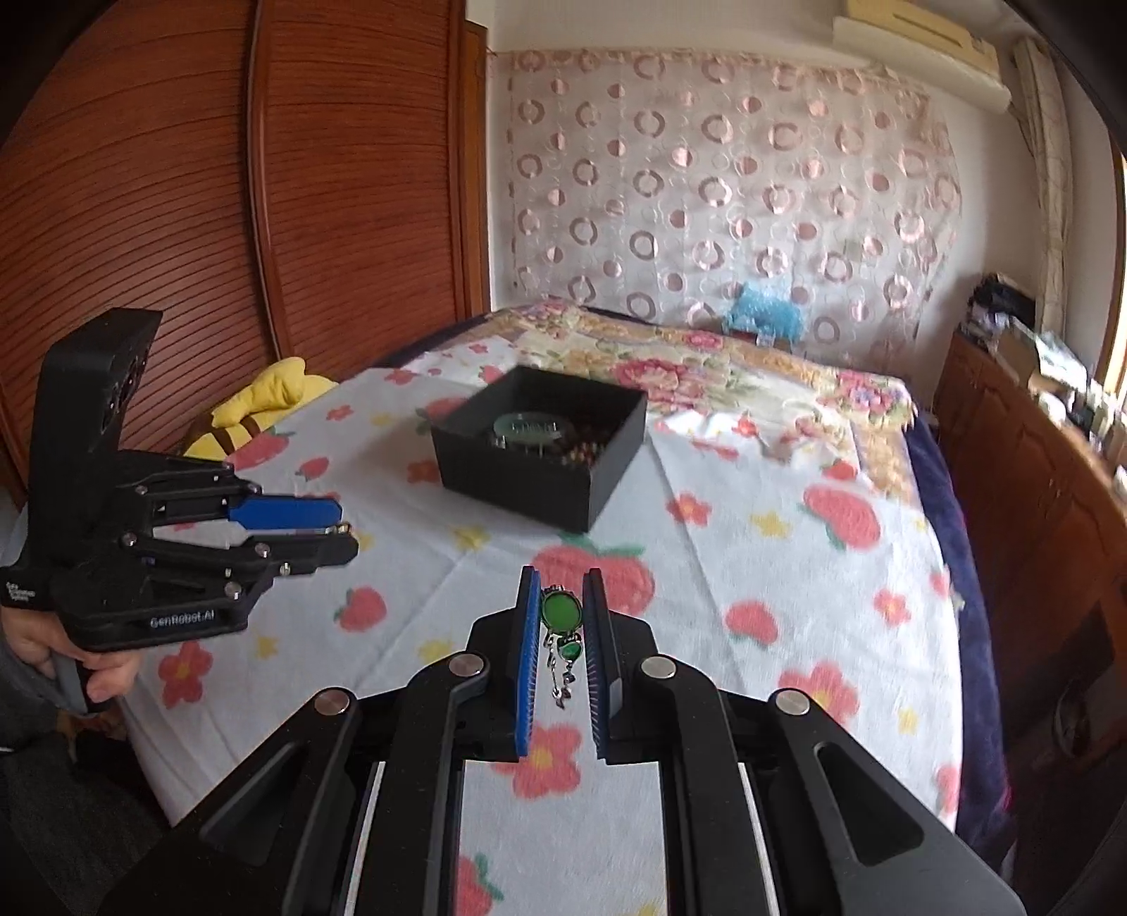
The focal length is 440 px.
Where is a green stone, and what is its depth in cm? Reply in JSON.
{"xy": [561, 611], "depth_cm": 10.9}
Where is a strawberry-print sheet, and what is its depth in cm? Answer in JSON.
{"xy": [768, 573], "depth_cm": 26.4}
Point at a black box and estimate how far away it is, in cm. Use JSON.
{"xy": [549, 491], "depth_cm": 28.6}
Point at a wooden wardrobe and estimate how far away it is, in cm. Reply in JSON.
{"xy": [252, 170], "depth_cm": 56.1}
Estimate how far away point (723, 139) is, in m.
1.419
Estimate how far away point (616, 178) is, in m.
1.734
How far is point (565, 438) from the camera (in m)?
0.359
